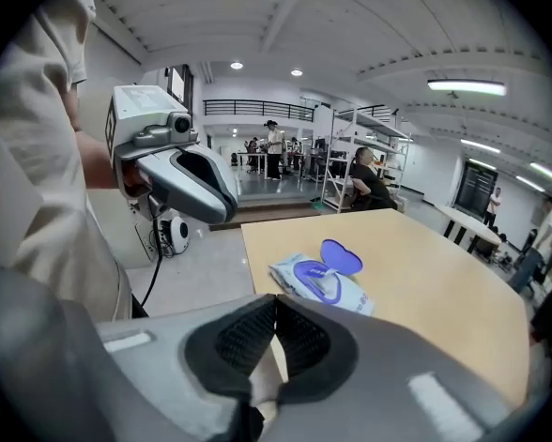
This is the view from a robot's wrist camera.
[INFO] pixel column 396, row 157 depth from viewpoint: 278 cm.
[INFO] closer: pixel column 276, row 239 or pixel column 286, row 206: Pixel column 276, row 239.
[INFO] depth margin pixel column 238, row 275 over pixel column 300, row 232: 80 cm.
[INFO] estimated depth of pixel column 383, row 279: 32 cm.
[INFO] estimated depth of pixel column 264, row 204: 263 cm.
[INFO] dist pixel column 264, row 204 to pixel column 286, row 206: 43 cm.
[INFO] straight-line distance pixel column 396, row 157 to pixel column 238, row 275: 430 cm.
